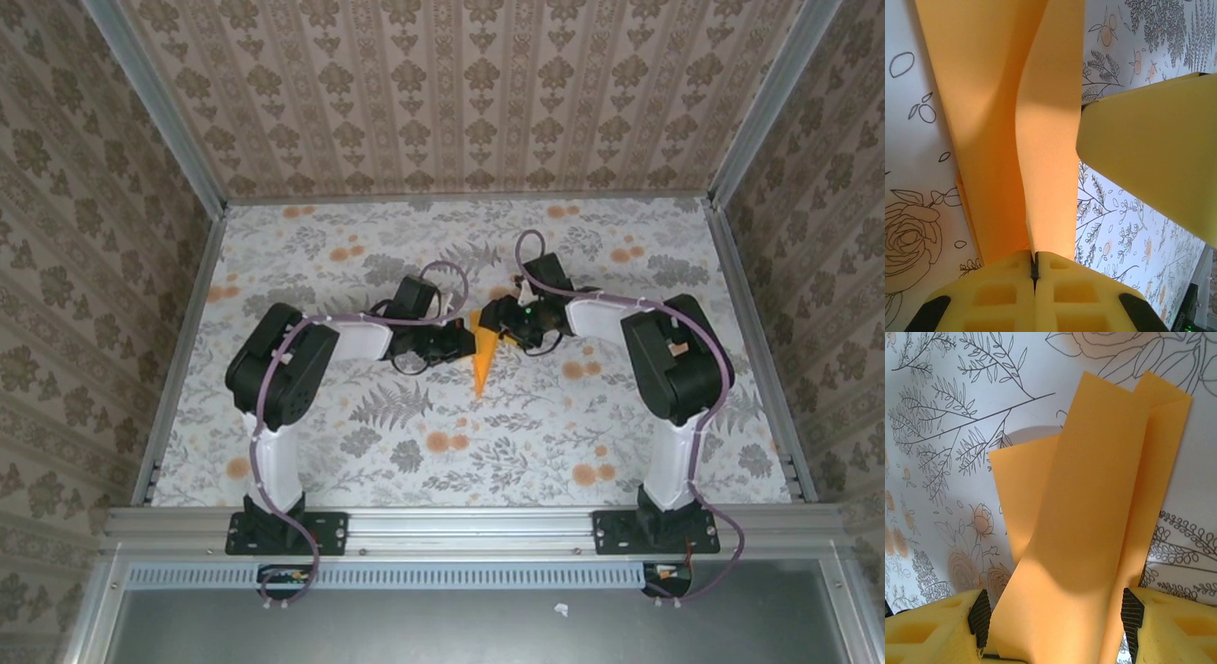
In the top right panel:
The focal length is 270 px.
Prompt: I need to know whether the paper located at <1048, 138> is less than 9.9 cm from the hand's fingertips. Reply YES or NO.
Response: YES

